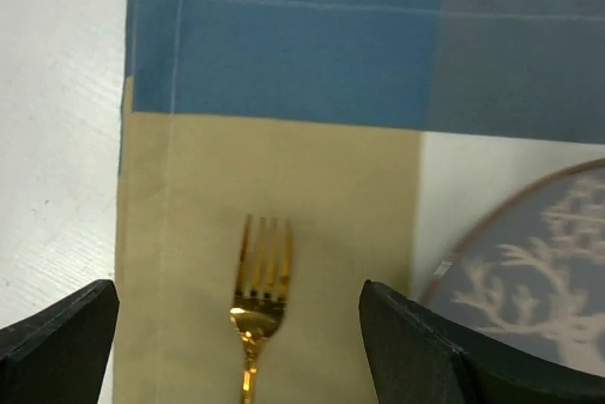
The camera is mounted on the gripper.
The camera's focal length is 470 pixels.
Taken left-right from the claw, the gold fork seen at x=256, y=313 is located 10 mm to the right.
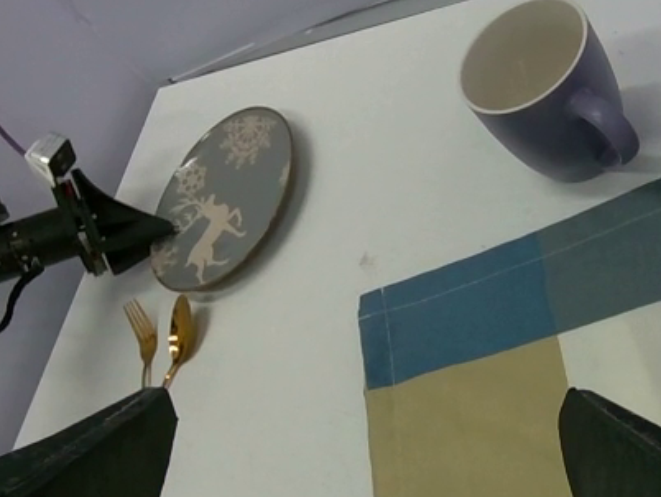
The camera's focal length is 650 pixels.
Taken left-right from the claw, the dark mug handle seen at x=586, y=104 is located 119 mm to the right.
